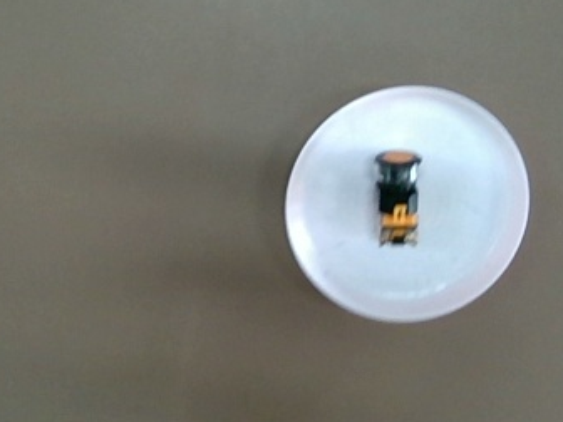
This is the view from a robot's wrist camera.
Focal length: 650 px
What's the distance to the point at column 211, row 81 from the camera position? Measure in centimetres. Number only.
49.9

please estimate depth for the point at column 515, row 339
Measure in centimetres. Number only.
54.7

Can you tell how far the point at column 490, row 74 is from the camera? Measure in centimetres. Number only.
49.6

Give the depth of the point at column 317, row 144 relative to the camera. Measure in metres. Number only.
0.502

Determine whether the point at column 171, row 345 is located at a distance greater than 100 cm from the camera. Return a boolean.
False

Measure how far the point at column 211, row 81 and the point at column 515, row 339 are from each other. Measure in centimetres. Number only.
32.6

